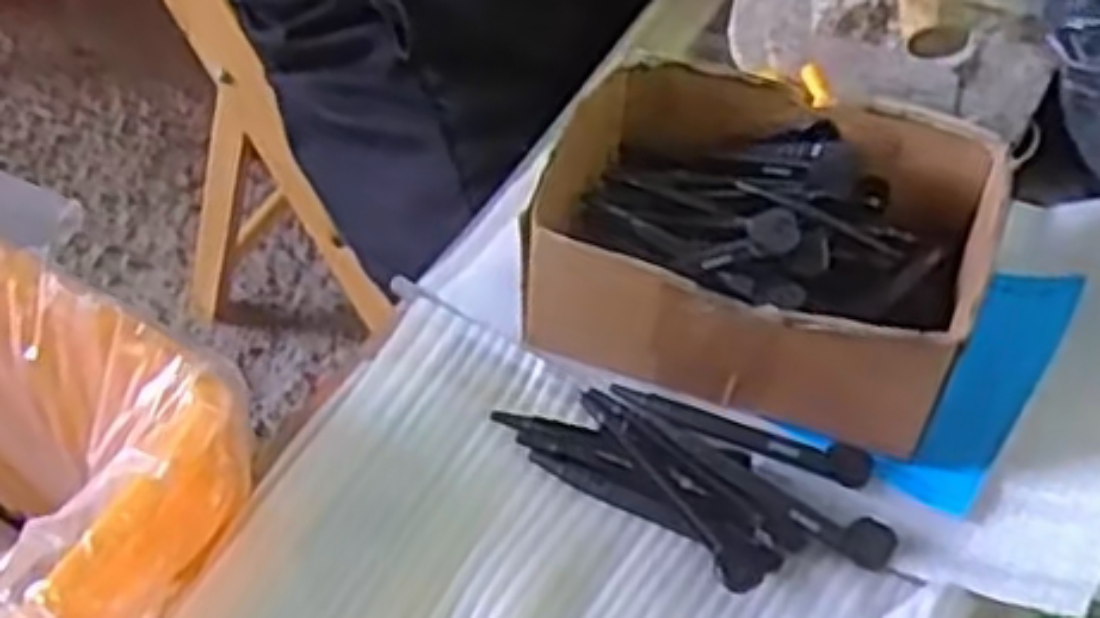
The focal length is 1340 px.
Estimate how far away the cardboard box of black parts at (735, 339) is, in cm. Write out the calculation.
Endpoints: (538, 176), (979, 306)
True span: about 18.4 cm
Span in the image = sqrt((979 - 538)^2 + (306 - 176)^2) = 460 px
Distance from the camera = focal length * true span / span in the image = 1340 * 18.4 / 460 = 53.6 cm
